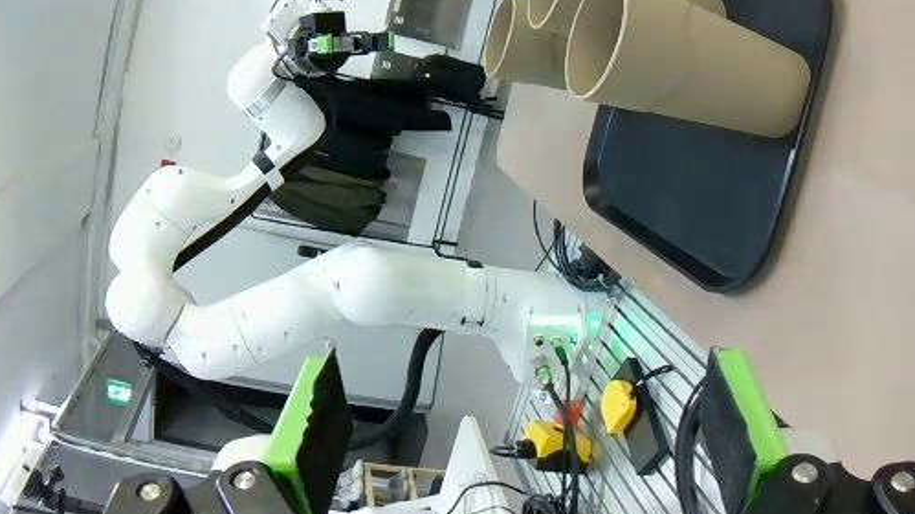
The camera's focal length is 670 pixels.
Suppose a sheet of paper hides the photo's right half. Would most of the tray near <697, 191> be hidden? Yes
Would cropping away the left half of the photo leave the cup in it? Yes
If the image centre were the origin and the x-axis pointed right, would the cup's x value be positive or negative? Positive
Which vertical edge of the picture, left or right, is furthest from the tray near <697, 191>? Left
